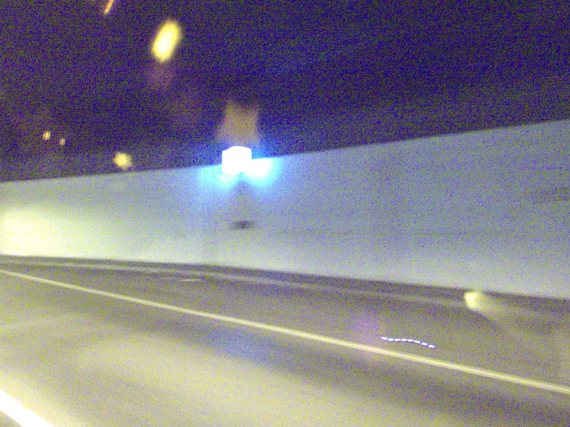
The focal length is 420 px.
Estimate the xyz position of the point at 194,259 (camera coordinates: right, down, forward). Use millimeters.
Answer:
(-2604, 1281, 11998)

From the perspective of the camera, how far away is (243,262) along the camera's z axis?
11.1m

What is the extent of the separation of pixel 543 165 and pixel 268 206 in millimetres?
5754

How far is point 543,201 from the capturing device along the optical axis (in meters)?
7.23

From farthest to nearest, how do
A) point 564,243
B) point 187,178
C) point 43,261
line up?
point 43,261
point 187,178
point 564,243

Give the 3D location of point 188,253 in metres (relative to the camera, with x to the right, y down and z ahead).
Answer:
(-2.83, 1.13, 12.12)

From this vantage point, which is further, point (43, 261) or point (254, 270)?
point (43, 261)

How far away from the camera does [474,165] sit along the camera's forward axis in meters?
7.80

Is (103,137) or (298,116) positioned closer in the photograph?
(298,116)

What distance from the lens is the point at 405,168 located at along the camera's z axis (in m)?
8.54

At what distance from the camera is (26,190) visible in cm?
1501

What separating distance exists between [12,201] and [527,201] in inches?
651

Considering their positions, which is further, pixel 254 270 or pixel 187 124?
pixel 187 124

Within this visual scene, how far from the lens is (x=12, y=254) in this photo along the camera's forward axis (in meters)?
15.1

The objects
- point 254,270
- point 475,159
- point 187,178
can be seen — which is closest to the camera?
point 475,159

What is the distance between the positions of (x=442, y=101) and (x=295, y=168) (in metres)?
3.51

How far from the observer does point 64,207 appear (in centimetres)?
1425

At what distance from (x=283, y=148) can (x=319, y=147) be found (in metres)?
1.03

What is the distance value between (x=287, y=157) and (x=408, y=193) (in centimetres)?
307

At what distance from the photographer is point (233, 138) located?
37.1ft

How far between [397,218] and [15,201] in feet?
46.6

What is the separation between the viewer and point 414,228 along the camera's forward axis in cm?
844

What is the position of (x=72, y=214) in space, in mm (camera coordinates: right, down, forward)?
(-7375, 50, 14085)
